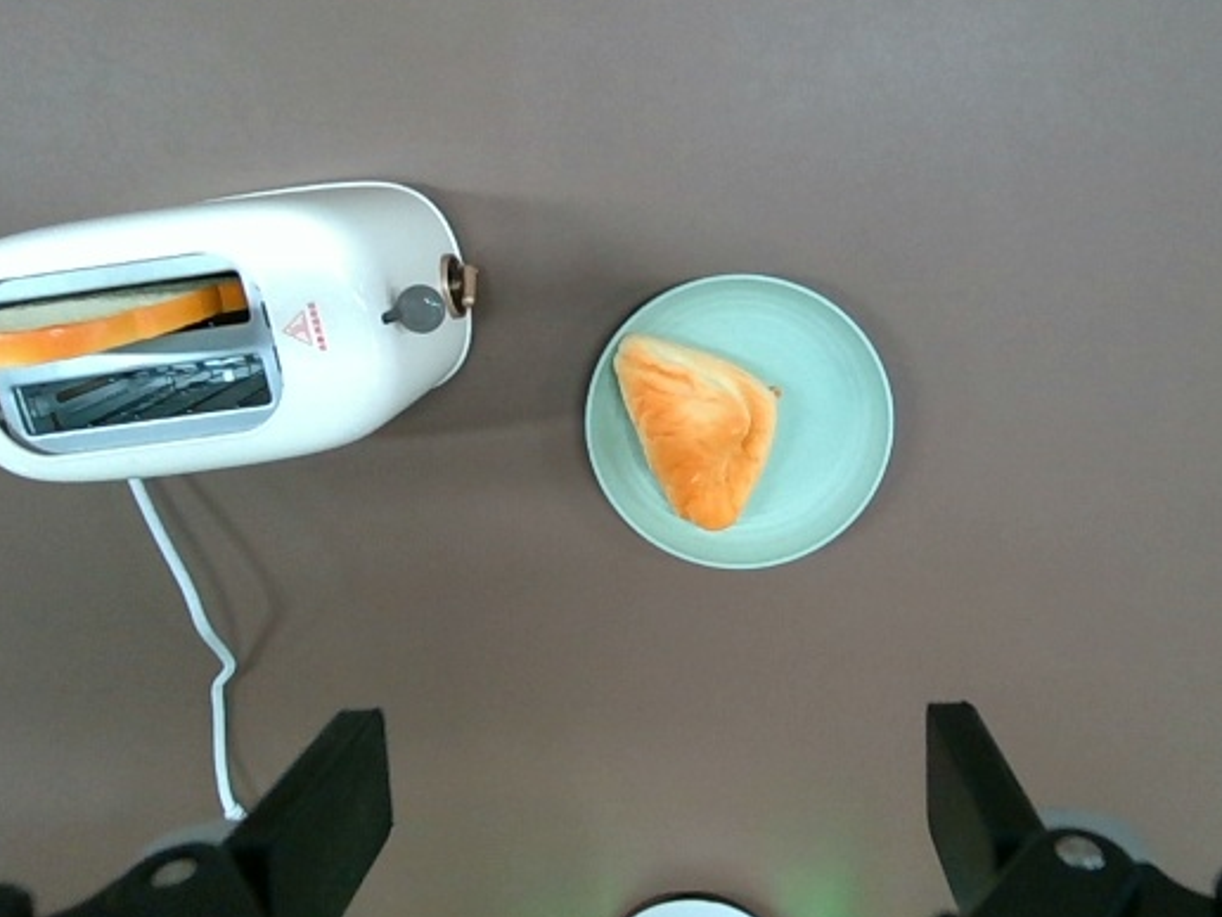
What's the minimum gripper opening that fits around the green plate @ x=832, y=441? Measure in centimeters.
20.1

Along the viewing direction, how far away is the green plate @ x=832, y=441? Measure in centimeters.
60.2

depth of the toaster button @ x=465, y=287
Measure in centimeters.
55.0

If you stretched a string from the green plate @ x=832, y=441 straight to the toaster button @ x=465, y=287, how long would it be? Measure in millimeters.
252

